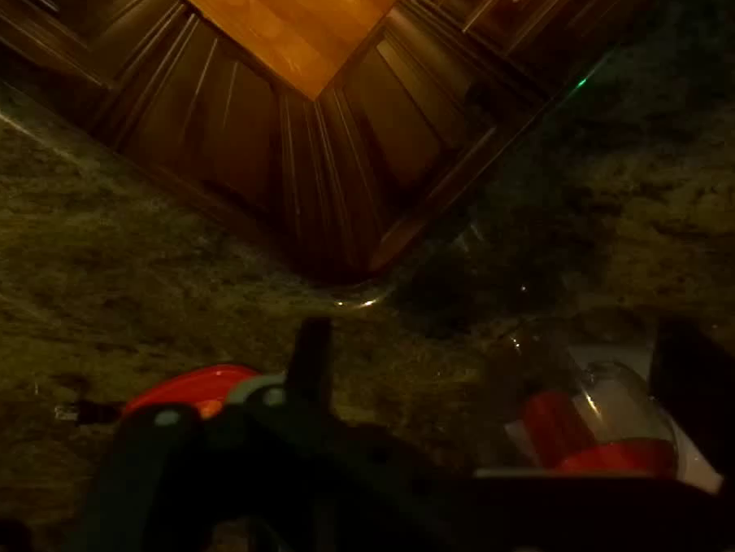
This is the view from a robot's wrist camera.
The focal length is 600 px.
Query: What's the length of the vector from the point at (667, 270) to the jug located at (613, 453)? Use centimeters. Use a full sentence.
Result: The distance from the point at (667, 270) to the jug located at (613, 453) is 23.6 centimetres.
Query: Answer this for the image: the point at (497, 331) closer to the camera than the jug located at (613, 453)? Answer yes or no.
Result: no
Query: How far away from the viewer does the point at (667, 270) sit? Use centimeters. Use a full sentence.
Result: Along the camera's viewing axis, the point at (667, 270) is 60.2 centimetres out.
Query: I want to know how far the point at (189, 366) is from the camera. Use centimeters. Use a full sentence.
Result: Seen from the camera, the point at (189, 366) lies at a depth of 57.9 centimetres.
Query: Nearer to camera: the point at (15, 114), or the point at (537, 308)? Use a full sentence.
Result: Between the point at (15, 114) and the point at (537, 308), the one that comes first in depth is the point at (15, 114).
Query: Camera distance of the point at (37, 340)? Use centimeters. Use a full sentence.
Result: The distance between the lens and the point at (37, 340) is 54.0 centimetres.
